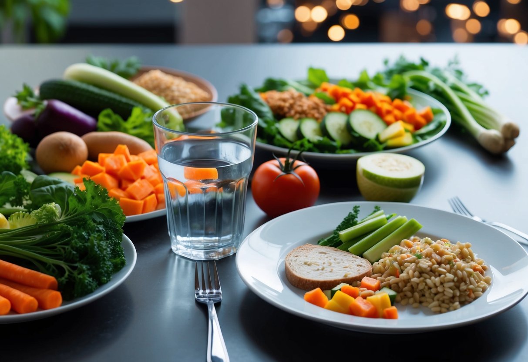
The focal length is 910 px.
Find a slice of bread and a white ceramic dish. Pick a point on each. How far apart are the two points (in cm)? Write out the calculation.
Slice of bread: pixel (324, 267), depth ≈ 84.1 cm
White ceramic dish: pixel (352, 157), depth ≈ 105.2 cm
Gap across the image ≈ 11.7 cm
Depth gap = 105.2 - 84.1 = 21.1 cm
Total distance = sqrt(gap across the image^2 + depth gap^2) = sqrt(11.7^2 + 21.1^2) = 24.1 cm
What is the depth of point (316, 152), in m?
1.067
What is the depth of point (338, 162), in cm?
106.4
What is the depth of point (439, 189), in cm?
105.5
